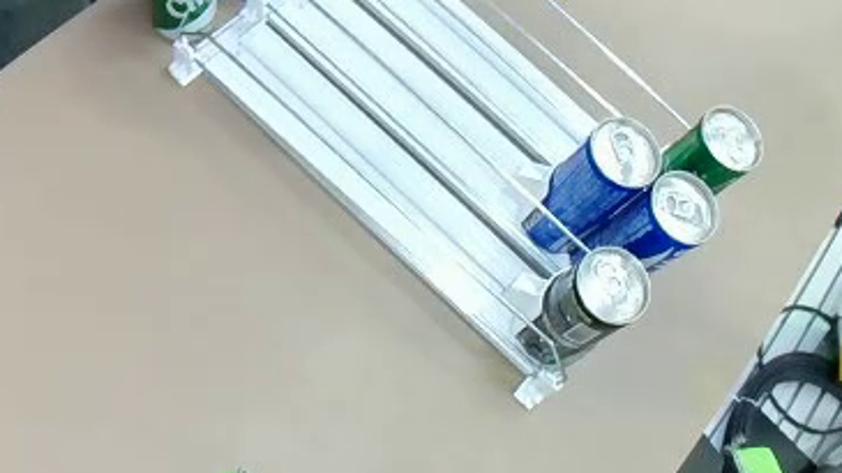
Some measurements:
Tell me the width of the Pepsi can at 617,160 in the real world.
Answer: Approx. 4.9 centimetres.
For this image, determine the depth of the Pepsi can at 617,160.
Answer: Approx. 53.5 centimetres.
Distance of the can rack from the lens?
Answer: Approx. 66.3 centimetres.
